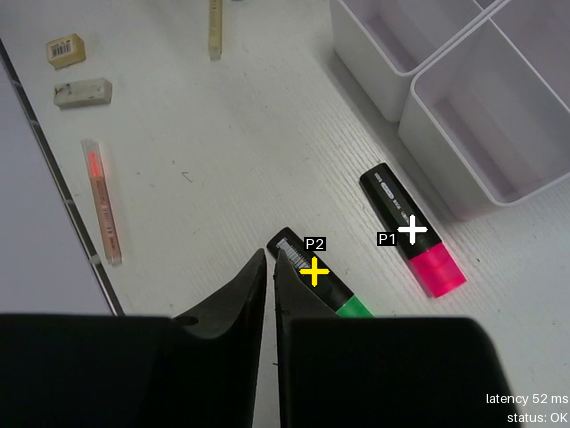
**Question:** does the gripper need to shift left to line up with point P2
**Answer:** No.

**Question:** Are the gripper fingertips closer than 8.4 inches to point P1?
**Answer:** Yes.

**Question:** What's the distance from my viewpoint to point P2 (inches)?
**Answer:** 10.2 inches.

